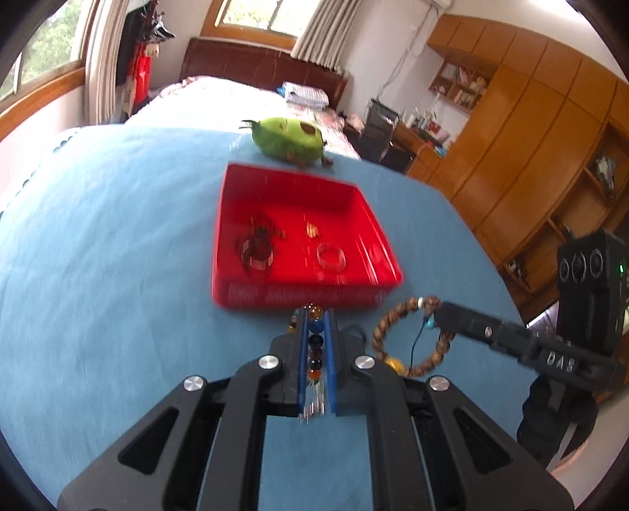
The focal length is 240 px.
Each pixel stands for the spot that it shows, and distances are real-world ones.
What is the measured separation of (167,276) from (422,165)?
246.0 centimetres

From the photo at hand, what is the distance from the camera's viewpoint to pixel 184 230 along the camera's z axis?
1.037 feet

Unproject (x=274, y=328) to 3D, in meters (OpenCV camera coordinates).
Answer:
(-0.050, 0.084, 0.279)

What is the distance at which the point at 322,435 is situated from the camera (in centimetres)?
21.1

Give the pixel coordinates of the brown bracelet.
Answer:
[393, 318]

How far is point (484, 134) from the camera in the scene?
1.446 m

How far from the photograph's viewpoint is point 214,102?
1.531 m

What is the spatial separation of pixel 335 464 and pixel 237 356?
165 millimetres

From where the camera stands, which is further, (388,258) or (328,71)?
(328,71)

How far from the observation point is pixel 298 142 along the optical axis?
1.659ft

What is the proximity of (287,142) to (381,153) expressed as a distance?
1922 mm

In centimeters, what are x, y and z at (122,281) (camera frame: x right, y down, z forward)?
(-24.0, 2.8, 22.8)

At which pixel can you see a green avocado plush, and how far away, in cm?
(288, 140), 49.9 cm

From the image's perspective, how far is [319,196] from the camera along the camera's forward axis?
1.474 ft

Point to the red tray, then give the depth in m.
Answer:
(299, 295), 0.278 m

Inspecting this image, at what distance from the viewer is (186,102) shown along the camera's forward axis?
1.402 metres

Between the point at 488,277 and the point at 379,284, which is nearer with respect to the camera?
the point at 379,284

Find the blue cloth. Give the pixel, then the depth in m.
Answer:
(118, 256), 0.245 m

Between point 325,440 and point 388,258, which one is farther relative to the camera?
point 388,258

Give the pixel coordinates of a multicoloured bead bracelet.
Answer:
[315, 342]

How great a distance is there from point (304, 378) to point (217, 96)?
7.520 feet

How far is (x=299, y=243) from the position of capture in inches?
15.30

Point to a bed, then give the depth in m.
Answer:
(219, 98), 1.625 m
